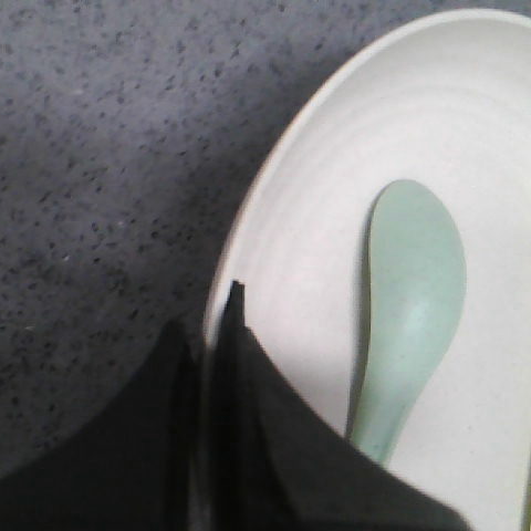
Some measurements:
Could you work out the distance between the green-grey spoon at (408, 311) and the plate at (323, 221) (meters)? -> 0.045 m or so.
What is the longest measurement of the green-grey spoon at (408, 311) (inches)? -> That's around 3.4 in.
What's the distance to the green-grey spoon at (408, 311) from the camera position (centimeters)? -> Depth: 18.6 cm.
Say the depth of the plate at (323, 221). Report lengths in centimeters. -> Depth: 17.4 cm.
